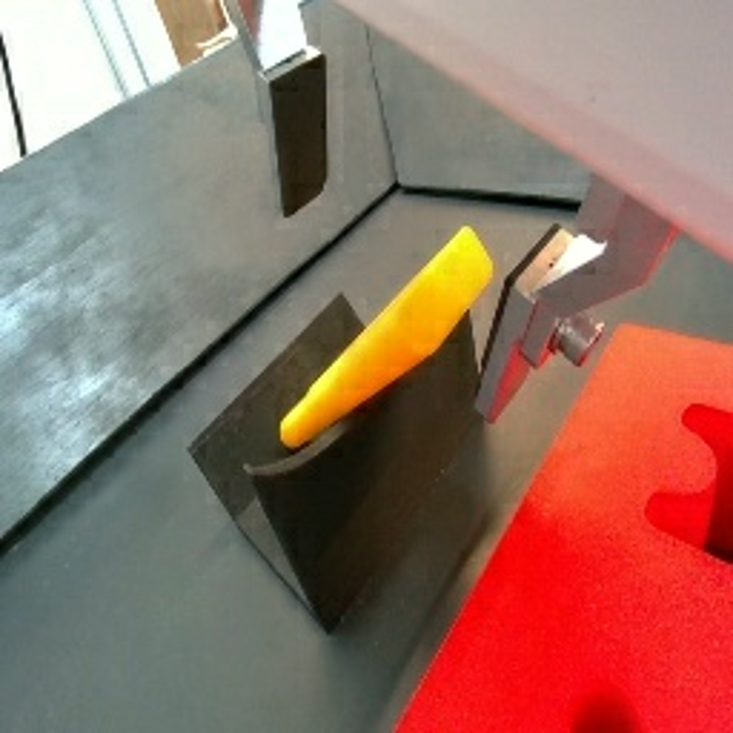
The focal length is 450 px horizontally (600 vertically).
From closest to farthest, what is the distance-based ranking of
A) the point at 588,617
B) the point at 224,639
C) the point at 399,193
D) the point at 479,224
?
the point at 588,617 < the point at 224,639 < the point at 479,224 < the point at 399,193

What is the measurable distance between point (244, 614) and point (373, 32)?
1.590ft

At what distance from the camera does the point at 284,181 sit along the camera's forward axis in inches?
6.00

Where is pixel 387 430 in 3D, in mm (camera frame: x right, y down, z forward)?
(13, 20, 192)

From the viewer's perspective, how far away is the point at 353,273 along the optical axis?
0.391m

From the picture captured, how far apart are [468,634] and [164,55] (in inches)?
21.69

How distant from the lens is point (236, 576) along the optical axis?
8.89 inches

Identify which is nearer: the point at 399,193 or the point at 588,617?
the point at 588,617

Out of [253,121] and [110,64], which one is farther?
[110,64]

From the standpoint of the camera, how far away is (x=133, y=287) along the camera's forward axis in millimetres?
366

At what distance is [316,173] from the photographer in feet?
0.520

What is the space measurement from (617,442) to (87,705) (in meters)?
0.240

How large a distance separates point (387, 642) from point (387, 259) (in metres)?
0.258

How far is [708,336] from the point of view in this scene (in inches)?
8.80

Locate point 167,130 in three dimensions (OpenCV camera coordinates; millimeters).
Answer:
(-177, -167, 414)

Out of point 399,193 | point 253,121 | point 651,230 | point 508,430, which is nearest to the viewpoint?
point 651,230

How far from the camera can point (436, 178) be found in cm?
43.1

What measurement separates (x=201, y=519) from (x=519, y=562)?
19.2cm

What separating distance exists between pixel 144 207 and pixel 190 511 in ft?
0.738

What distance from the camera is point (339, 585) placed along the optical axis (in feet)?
0.620

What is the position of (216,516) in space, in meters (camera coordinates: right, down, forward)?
(-0.082, 0.064, 0.257)

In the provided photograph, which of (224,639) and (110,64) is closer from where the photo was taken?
(224,639)

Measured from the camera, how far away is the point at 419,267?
1.179 ft
